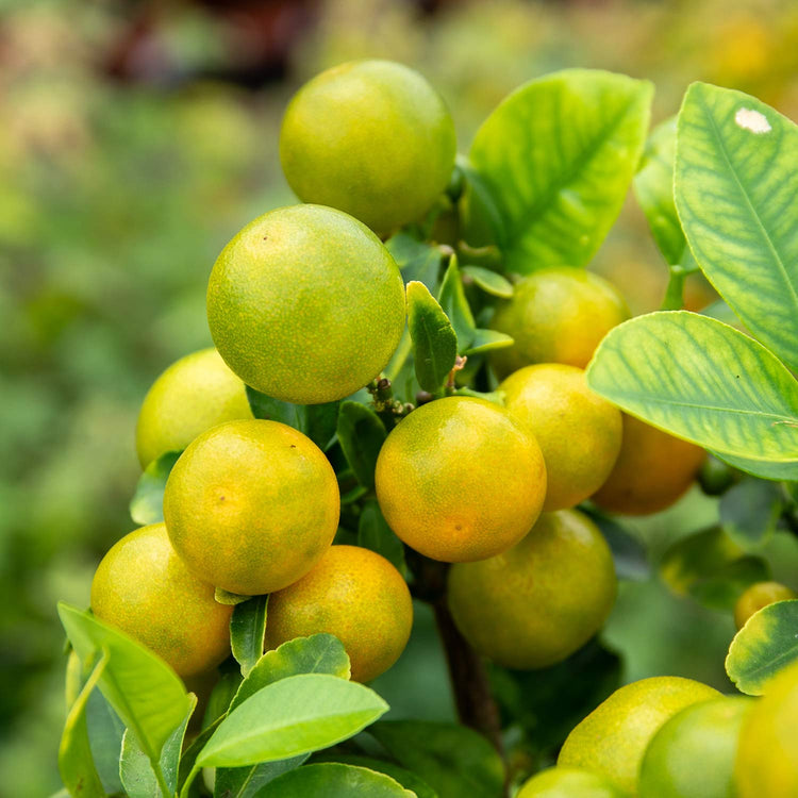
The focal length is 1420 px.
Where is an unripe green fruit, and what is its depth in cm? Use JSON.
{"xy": [369, 142], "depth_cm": 26.1}
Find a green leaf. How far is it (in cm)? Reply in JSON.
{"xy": [562, 163], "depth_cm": 28.6}
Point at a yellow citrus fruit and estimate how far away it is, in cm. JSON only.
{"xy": [305, 303], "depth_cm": 22.8}
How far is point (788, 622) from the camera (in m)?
0.23
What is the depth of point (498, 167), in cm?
29.1
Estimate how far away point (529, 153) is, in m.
0.29
